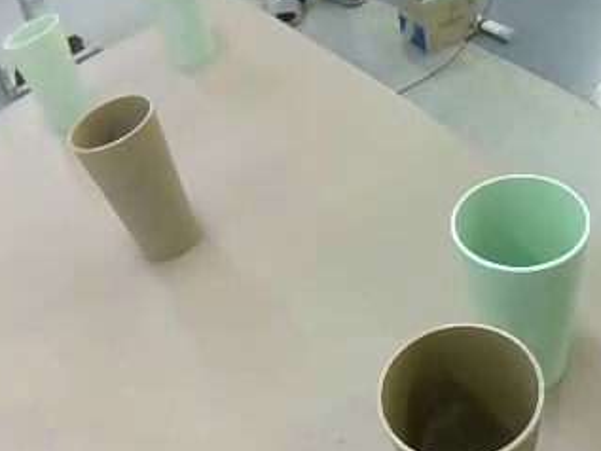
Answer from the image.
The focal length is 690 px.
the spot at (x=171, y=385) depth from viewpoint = 59.8 cm
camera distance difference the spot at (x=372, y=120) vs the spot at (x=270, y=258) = 12.9 cm
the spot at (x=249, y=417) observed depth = 55.1 cm
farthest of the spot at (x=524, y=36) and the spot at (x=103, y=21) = the spot at (x=103, y=21)
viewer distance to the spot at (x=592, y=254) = 57.9 cm
